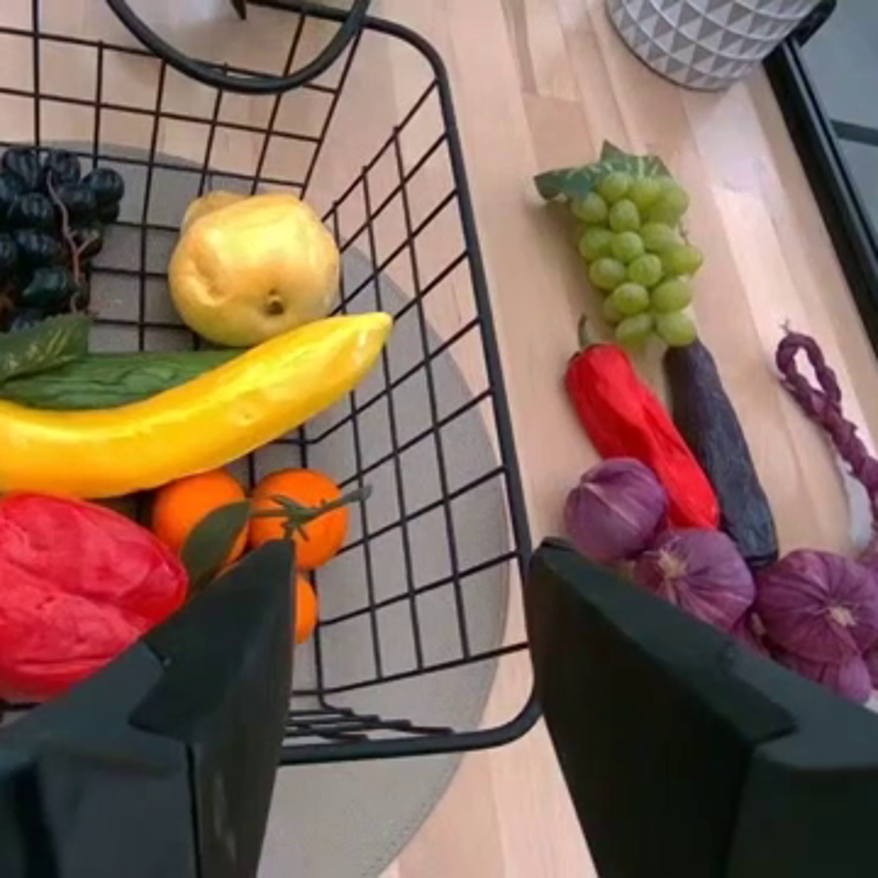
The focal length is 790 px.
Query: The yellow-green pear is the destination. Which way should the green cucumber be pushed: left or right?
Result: Right.
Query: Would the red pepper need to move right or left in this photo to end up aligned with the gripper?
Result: Right.
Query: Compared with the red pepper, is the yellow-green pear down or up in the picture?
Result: Up.
